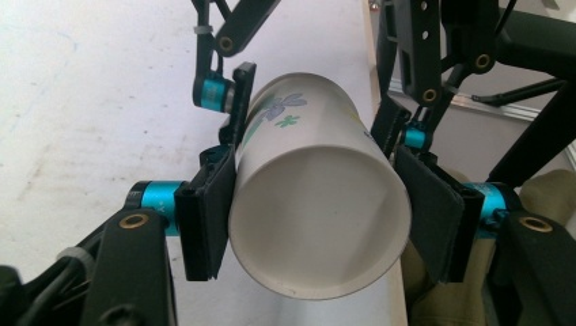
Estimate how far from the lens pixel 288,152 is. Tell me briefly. 7.6 cm, roughly.
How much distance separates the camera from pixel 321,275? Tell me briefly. It's 8.8 cm away.
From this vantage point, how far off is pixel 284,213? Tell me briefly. It's 8.3 cm away.
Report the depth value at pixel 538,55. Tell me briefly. Maybe 29.0 cm.
